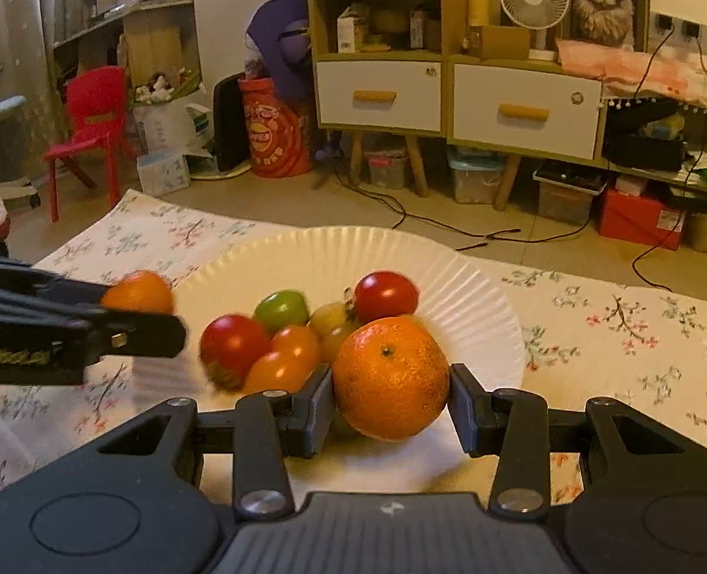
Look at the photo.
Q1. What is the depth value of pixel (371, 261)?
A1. about 297 mm

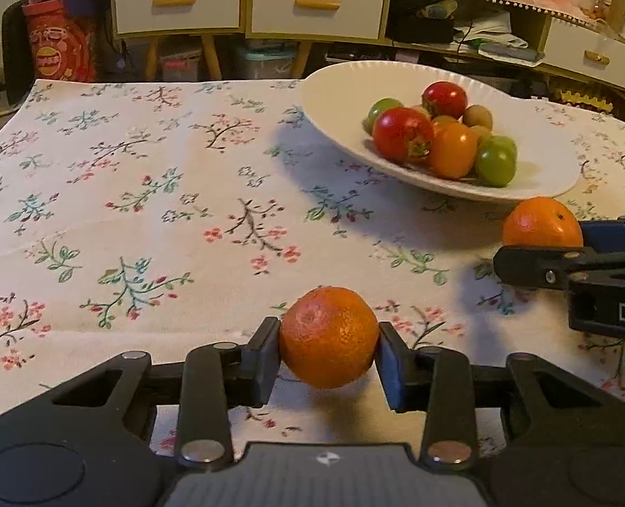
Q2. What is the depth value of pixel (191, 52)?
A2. about 1095 mm

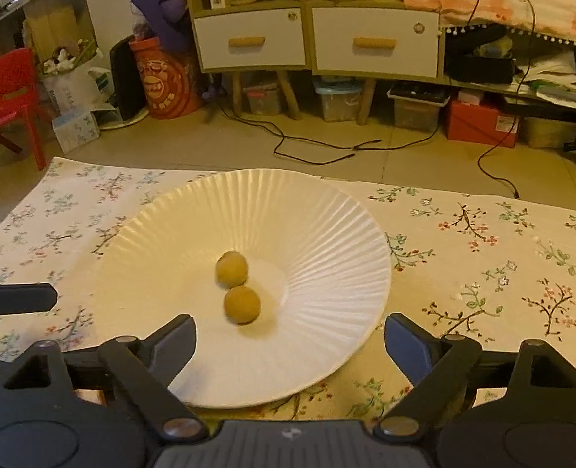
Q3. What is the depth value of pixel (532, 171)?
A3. about 888 mm

